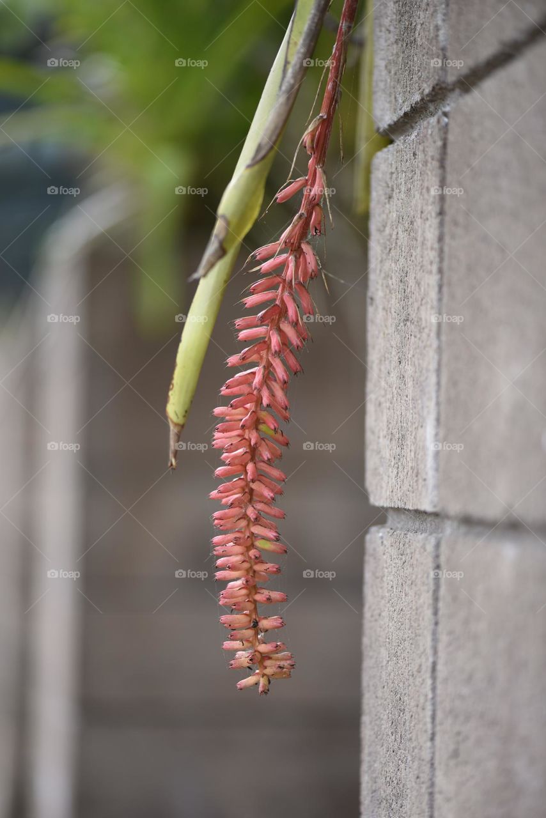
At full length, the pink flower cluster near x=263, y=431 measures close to 10.7 in.
